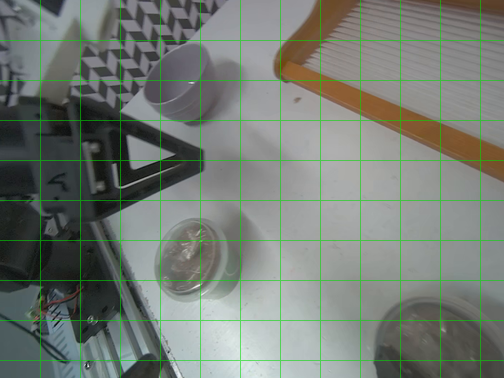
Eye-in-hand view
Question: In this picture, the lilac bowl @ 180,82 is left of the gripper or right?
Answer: Left, as far as I can tell.

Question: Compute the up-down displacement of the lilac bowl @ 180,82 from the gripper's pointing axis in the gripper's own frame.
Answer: Looks like 4.0 inches up.

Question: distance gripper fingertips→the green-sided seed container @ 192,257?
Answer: My estimate: 6.2 inches.

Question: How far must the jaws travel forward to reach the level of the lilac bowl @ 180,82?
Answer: Estimated 16.0 inches.

